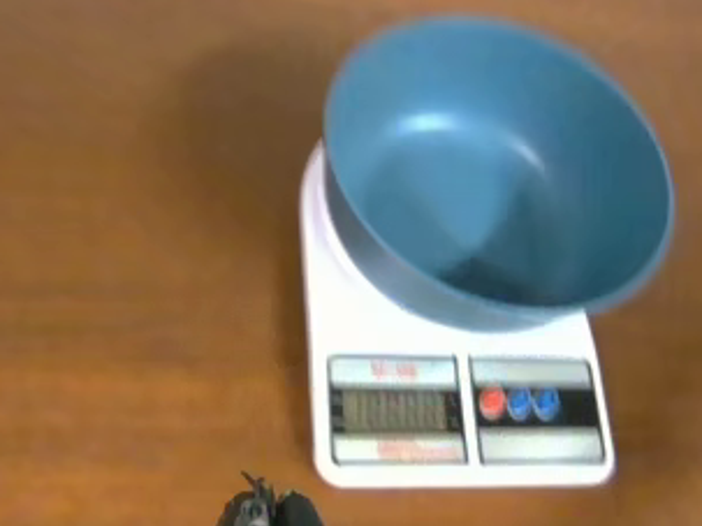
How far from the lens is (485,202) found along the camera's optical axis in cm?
42.0

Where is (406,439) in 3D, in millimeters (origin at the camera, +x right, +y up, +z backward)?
(26, -84, -364)

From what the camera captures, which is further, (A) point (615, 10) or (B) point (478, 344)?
(A) point (615, 10)

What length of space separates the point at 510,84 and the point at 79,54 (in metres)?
0.257

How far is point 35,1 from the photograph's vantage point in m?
0.463

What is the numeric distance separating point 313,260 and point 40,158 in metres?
0.165

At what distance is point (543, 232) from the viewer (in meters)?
0.417

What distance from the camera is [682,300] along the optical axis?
0.470m

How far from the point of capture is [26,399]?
34.2 cm

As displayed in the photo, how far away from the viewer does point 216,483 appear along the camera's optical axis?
1.136ft

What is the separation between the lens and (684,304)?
470 millimetres

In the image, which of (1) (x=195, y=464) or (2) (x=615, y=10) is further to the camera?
(2) (x=615, y=10)

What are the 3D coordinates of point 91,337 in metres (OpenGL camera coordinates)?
(-0.130, -0.037, -0.365)

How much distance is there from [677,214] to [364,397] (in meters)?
0.265

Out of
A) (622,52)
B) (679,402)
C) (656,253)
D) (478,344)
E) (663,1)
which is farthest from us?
(663,1)

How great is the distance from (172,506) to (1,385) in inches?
3.91

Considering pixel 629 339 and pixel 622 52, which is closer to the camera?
pixel 629 339

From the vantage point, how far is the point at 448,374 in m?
0.382

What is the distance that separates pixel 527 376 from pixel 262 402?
13.5cm

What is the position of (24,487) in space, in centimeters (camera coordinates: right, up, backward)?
(-14.6, -10.1, -32.3)

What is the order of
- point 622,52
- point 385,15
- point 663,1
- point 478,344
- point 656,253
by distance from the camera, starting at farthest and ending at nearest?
point 663,1 > point 622,52 > point 385,15 > point 478,344 > point 656,253

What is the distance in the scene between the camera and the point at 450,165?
42.2 centimetres

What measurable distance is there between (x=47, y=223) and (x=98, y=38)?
140 mm
